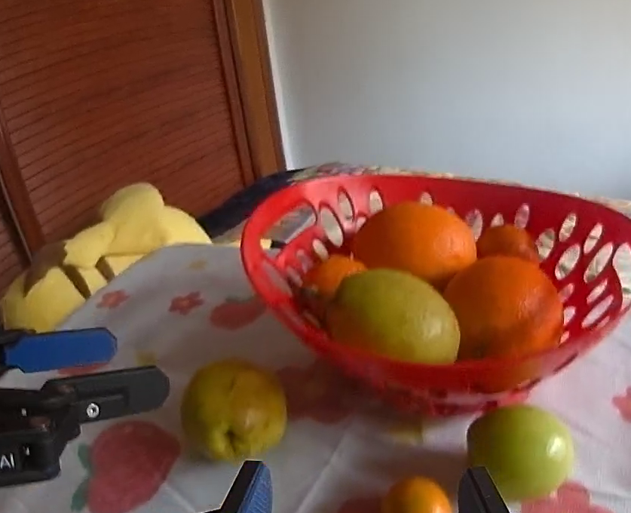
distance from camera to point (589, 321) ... 25.1 cm
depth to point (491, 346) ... 22.5 cm
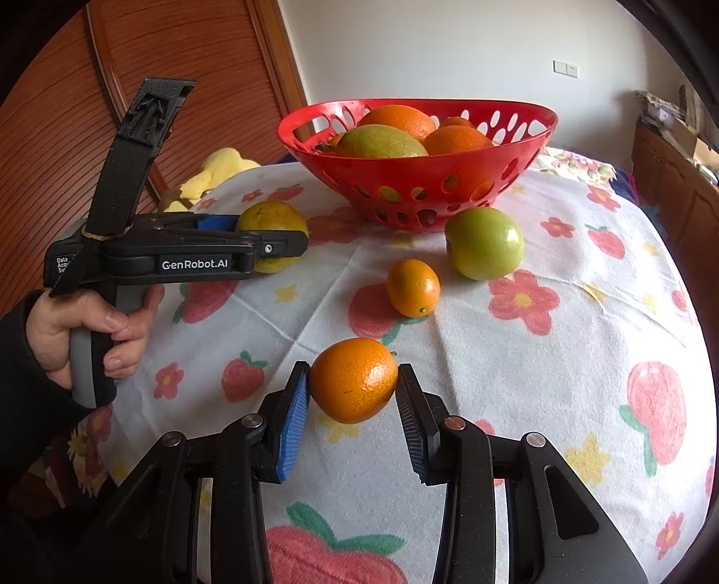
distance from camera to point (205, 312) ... 21.3 cm
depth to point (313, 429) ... 13.6 cm
